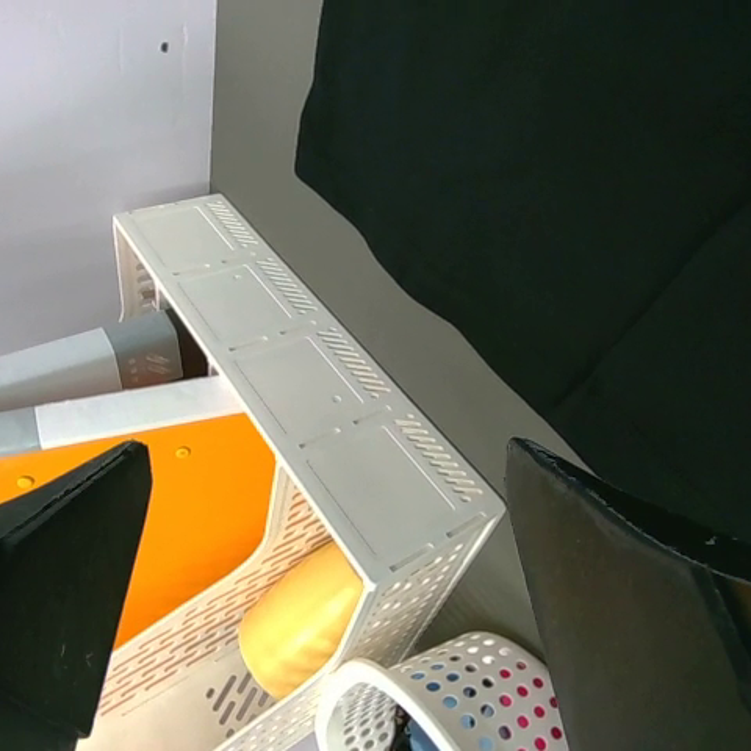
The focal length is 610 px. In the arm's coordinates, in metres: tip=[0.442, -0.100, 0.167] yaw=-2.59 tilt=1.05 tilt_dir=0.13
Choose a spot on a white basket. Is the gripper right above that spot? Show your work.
White basket: at (474, 692)
Going straight down, the gripper lands at: (666, 325)
Error right in the picture ≈ -0.019 m
Error up in the picture ≈ -0.199 m
Picture right, in the arm's axes = (cos(yaw), sin(yaw)) = (cos(-2.59), sin(-2.59)) = (-0.852, -0.524)
Picture up, in the arm's axes = (-sin(yaw), cos(yaw)) = (0.524, -0.852)
Move = error right · picture right + error up · picture up = -0.019 · (-0.852, -0.524) + (-0.199) · (0.524, -0.852) = (-0.088, 0.180) m
New position = tip + move = (0.442, -0.100) + (-0.088, 0.180) = (0.354, 0.080) m
Length of the move = √((-0.088)² + 0.180²) = 0.200 m
Lined up (within 0.02 m)? 0.200 ≥ 0.02, so no
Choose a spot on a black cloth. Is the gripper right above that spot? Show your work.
Black cloth: at (579, 179)
Going straight down, the gripper lands at: (666, 325)
Error right in the picture ≈ -0.045 m
Error up in the picture ≈ 0.042 m
Picture right, in the arm's axes = (cos(yaw), sin(yaw)) = (cos(-2.59), sin(-2.59)) = (-0.852, -0.524)
Picture up, in the arm's axes = (-sin(yaw), cos(yaw)) = (0.524, -0.852)
Move = error right · picture right + error up · picture up = -0.045 · (-0.852, -0.524) + 0.042 · (0.524, -0.852) = (0.060, -0.012) m
New position = tip + move = (0.442, -0.100) + (0.060, -0.012) = (0.502, -0.112) m
Length of the move = √(0.060² + (-0.012)²) = 0.061 m
Lined up (within 0.02 m)? 0.061 ≥ 0.02, so no
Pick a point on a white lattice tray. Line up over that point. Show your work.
White lattice tray: at (370, 477)
Going straight down, the gripper lands at: (666, 325)
Error right in the picture ≈ -0.101 m
Error up in the picture ≈ -0.112 m
Picture right, in the arm's axes = (cos(yaw), sin(yaw)) = (cos(-2.59), sin(-2.59)) = (-0.852, -0.524)
Picture up, in the arm's axes = (-sin(yaw), cos(yaw)) = (0.524, -0.852)
Move = error right · picture right + error up · picture up = -0.101 · (-0.852, -0.524) + (-0.112) · (0.524, -0.852) = (0.027, 0.148) m
New position = tip + move = (0.442, -0.100) + (0.027, 0.148) = (0.469, 0.048) m
Length of the move = √(0.027² + 0.148²) = 0.150 m
Lined up already (within 0.02 m)? 0.150 ≥ 0.02, so no
